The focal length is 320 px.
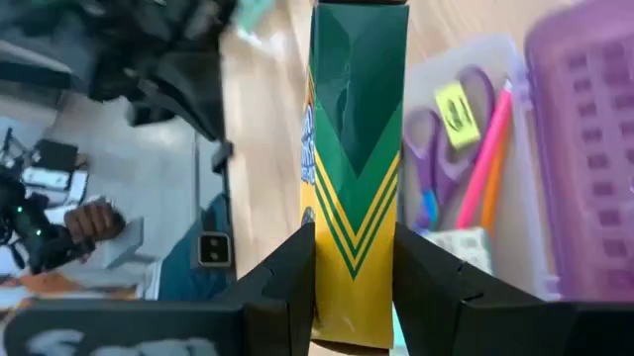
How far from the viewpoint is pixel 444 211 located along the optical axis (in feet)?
0.806

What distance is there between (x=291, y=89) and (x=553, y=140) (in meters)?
0.305

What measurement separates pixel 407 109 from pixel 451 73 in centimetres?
4.6

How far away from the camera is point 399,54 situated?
3.32 inches

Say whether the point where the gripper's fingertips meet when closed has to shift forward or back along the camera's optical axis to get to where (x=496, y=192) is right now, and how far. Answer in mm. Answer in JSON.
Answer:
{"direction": "forward", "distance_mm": 115}

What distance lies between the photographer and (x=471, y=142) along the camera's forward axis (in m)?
0.233

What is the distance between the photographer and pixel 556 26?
223 mm

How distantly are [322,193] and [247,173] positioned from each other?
1.267 feet

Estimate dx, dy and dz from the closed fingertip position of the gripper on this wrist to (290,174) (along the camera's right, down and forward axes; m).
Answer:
(-0.045, -0.025, 0.284)

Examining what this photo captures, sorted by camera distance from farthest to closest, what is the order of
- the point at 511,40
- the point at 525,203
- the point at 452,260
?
1. the point at 511,40
2. the point at 525,203
3. the point at 452,260

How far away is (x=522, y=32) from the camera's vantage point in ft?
0.778

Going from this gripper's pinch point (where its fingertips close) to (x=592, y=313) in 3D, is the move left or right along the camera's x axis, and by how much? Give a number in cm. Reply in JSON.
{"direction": "right", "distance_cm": 1.9}

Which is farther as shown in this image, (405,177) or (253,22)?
(253,22)

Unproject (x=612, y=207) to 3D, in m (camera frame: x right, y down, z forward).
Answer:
(0.167, 0.016, 0.181)

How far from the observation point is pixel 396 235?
9.2 centimetres

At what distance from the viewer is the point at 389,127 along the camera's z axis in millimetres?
86

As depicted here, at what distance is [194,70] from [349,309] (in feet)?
0.888

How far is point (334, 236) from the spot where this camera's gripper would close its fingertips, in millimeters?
21

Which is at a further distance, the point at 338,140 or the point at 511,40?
the point at 511,40

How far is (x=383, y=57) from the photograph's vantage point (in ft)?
0.277

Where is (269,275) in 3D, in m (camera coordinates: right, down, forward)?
(-0.010, 0.020, 0.068)

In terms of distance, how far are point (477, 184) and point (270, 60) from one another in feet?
1.192

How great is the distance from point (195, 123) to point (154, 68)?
0.060m

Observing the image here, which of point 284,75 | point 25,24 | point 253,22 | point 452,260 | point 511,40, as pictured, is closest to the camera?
point 452,260

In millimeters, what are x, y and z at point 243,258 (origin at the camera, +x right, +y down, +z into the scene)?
(-101, 106, 427)

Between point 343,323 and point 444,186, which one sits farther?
point 444,186

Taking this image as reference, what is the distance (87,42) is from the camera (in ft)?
0.831
